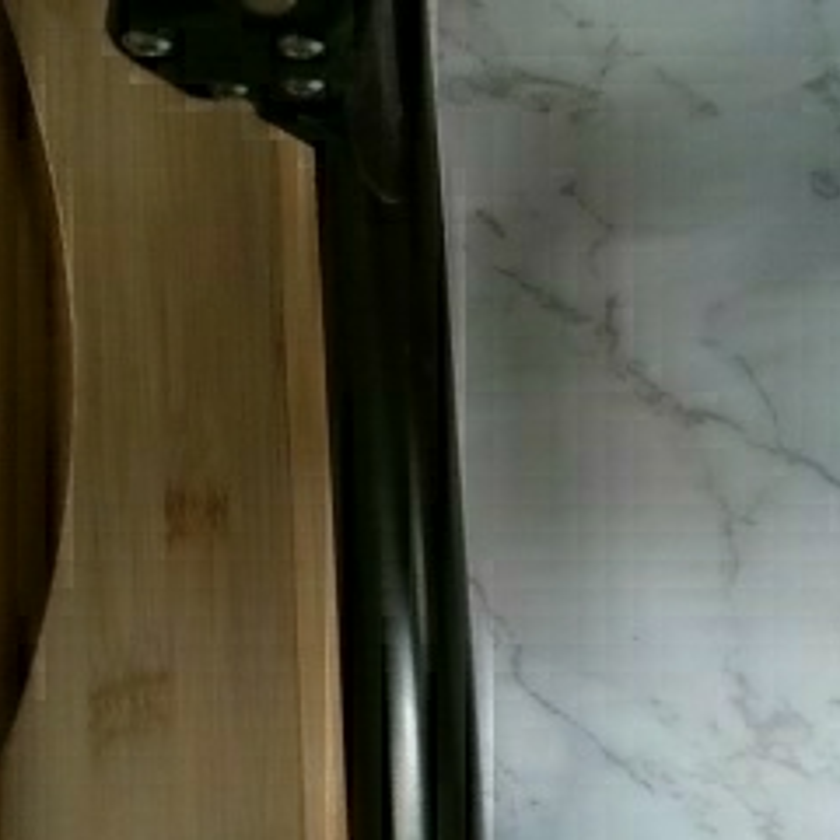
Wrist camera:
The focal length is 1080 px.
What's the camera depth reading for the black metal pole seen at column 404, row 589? 6.6 inches.
